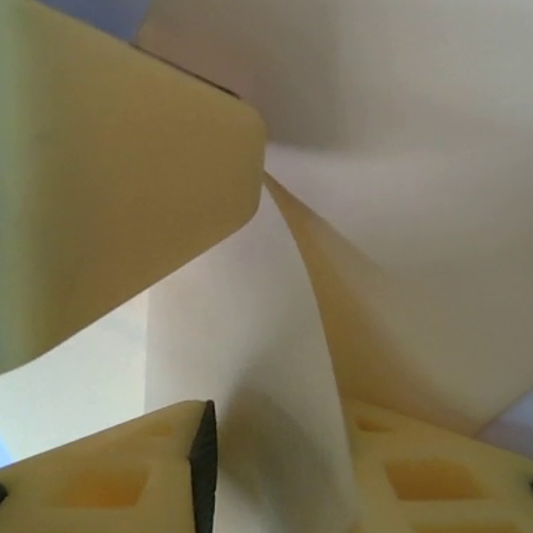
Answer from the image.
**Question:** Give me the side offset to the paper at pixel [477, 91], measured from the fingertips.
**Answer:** 2.9 centimeters right

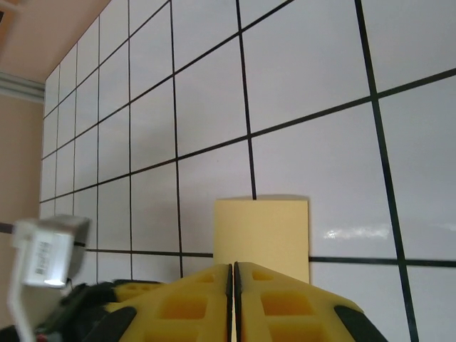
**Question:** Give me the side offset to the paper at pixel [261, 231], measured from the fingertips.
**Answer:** 2.5 centimeters right

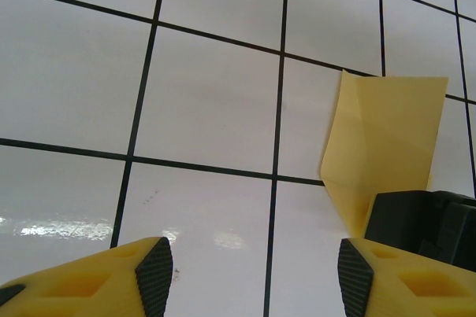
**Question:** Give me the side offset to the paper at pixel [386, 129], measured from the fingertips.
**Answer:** 11.4 centimeters right

